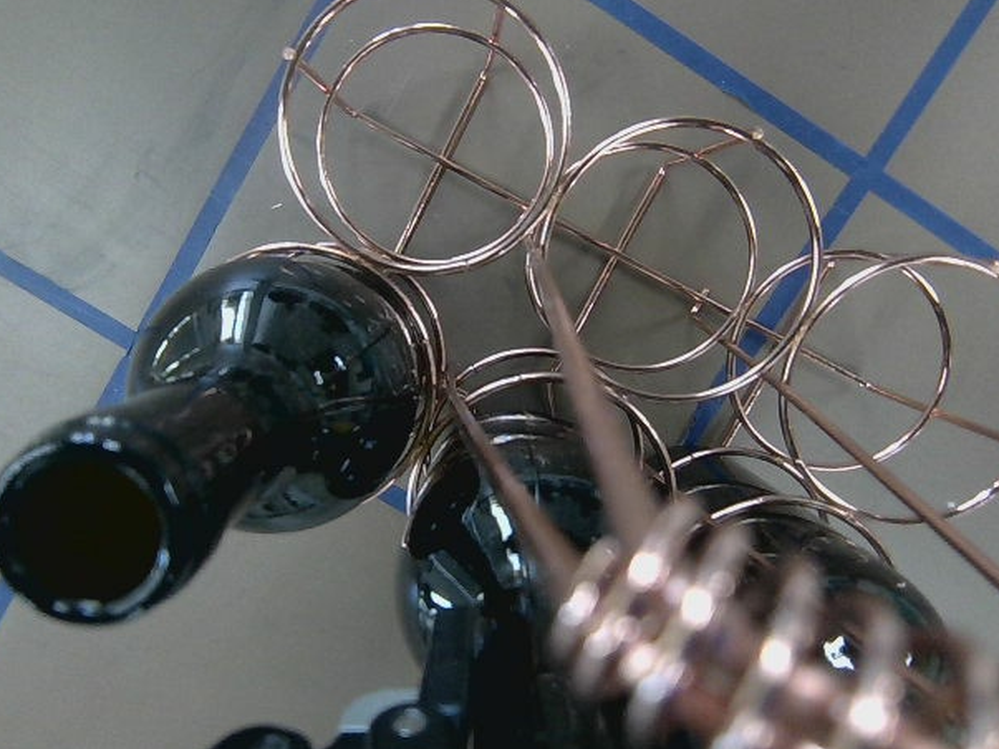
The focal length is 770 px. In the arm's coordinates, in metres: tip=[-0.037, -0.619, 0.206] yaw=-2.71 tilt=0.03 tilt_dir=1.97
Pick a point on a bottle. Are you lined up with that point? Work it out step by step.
Bottle: at (282, 388)
Where the gripper would land: (545, 654)
Offset right in the picture ≈ -0.059 m
Offset up in the picture ≈ 0.054 m
Picture right, in the arm's axes = (cos(yaw), sin(yaw)) = (cos(-2.71), sin(-2.71)) = (-0.908, -0.418)
Picture up, in the arm's axes = (-sin(yaw), cos(yaw)) = (0.418, -0.908)
Move = offset right × picture right + offset up × picture up = -0.059 × (-0.908, -0.418) + 0.054 × (0.418, -0.908) = (0.076, -0.024) m
Goal = tip + move = (-0.037, -0.619) + (0.076, -0.024) = (0.039, -0.643) m
Length of the move = √(0.076² + (-0.024)²) = 0.080 m
Lined up (within 0.02 m)? 0.080 ≥ 0.02, so no
